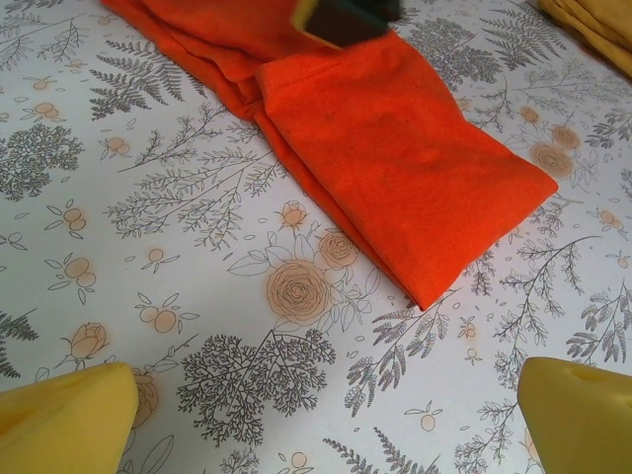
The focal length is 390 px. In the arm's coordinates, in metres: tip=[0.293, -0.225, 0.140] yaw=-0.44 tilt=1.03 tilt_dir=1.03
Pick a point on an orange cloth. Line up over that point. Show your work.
Orange cloth: pixel (362, 122)
Going straight down, the gripper lands at: (285, 431)
Offset right in the image ≈ 0.047 m
Offset up in the image ≈ 0.207 m
Image right, in the arm's axes = (cos(yaw), sin(yaw)) = (cos(-0.44), sin(-0.44)) = (0.905, -0.426)
Image up, in the arm's axes = (-sin(yaw), cos(yaw)) = (0.426, 0.905)
Move = offset right · image right + offset up · image up = 0.047 · (0.905, -0.426) + 0.207 · (0.426, 0.905) = (0.131, 0.167) m
Target = tip + move = (0.293, -0.225) + (0.131, 0.167) = (0.424, -0.058) m
Length of the move = √(0.131² + 0.167²) = 0.212 m
Lined up before the move (within 0.02 m)? 0.212 ≥ 0.02, so no
